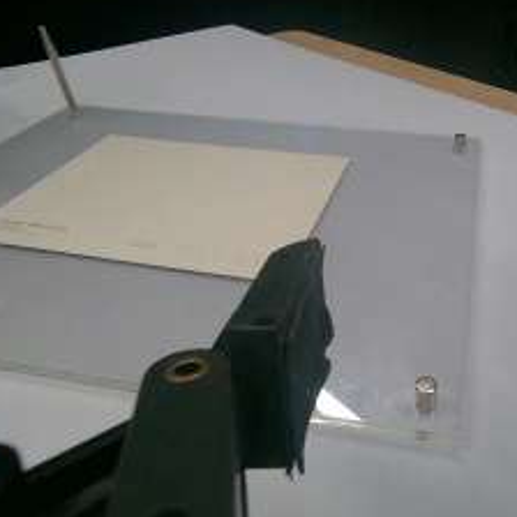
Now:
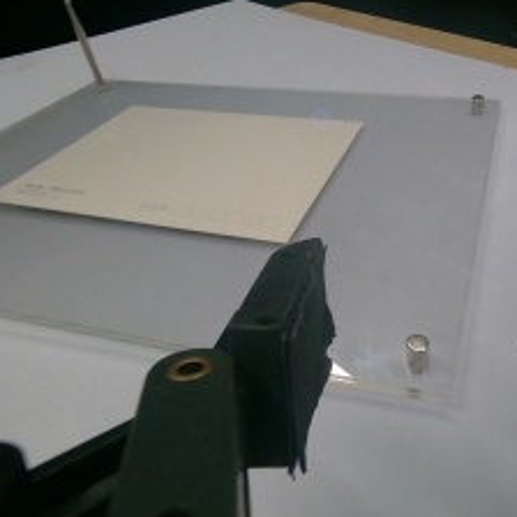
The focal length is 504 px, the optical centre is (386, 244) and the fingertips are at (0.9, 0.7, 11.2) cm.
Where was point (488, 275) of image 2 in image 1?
[482, 312]
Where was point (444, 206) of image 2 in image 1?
[433, 243]
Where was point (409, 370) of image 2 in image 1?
[417, 412]
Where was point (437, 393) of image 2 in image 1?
[445, 434]
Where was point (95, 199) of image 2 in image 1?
[79, 236]
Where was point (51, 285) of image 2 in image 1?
[30, 326]
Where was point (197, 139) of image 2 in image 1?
[180, 171]
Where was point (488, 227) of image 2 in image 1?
[476, 263]
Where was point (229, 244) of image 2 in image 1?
[223, 283]
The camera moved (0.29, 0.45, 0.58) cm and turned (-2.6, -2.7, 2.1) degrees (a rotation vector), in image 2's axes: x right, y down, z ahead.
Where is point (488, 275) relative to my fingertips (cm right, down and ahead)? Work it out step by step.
In image 1: (482, 312)
Lens distortion: too large to triangulate
Depth ≈ 22.2 cm
Right of the camera = (x − centre x) × depth / focal length = (488 − 386) × 22.2 / 504 = 4.5 cm
Down from the camera = (y − centre y) × depth / focal length = (275 − 244) × 22.2 / 504 = 1.4 cm
Offset = (right, down, depth) − fingertips = (4.5, 1.4, 22.2) − (0.9, 0.7, 11.2) = (3.6, 0.7, 11.0) cm
Between the fingers? no
